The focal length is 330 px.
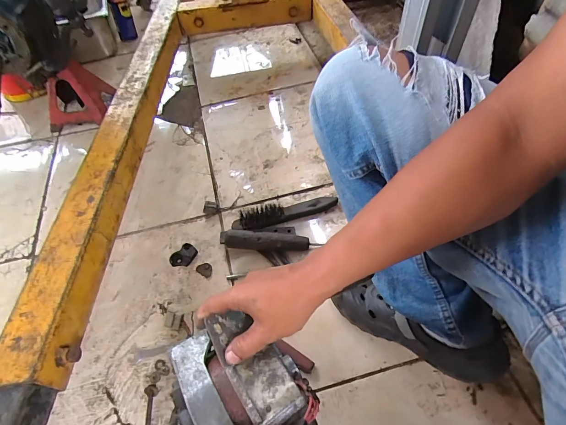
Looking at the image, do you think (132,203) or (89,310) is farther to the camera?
(132,203)

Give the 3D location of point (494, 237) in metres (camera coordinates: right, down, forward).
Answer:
(0.202, 0.023, 0.317)

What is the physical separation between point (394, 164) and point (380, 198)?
59 mm

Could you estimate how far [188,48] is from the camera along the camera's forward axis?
1172 mm

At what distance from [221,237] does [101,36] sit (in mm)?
854

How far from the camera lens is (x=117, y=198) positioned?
614 mm

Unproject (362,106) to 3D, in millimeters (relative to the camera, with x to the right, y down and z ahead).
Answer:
(83, -110, 344)

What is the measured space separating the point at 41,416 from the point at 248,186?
0.541 metres

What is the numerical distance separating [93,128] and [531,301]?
1.047m

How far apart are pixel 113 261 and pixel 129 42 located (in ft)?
2.987

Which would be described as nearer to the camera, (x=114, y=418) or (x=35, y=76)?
(x=114, y=418)

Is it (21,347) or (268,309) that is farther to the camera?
(21,347)

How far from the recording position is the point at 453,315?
0.421 meters

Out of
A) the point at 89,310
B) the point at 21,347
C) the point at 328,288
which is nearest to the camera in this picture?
the point at 328,288

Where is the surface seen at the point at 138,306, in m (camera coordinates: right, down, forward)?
(-0.274, 0.178, 0.632)

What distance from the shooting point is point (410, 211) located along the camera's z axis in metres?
0.282

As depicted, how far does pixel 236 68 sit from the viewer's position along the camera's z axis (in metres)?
1.142

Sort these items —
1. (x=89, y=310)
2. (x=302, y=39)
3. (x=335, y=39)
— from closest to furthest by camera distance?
(x=89, y=310), (x=335, y=39), (x=302, y=39)

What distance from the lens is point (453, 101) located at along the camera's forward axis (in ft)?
1.088

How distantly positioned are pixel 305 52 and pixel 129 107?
2.161ft

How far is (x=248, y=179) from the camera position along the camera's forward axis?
810mm

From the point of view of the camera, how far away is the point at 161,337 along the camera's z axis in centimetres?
59.4

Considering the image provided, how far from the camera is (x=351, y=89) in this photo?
34.9 cm
